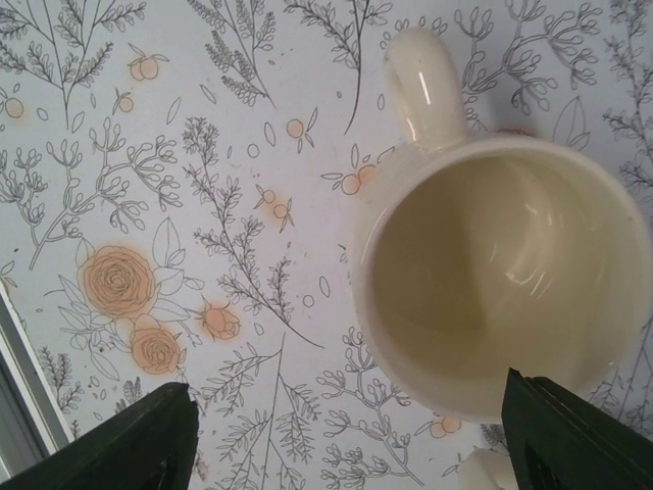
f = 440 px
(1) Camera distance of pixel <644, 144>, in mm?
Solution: 196
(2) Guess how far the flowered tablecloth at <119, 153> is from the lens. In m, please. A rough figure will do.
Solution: 0.22
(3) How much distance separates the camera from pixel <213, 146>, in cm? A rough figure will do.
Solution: 21
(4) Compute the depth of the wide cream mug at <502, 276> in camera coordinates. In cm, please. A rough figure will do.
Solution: 21
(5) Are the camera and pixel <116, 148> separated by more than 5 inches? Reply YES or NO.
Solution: YES
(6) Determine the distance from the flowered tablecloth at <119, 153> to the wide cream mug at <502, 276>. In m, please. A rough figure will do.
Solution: 0.20
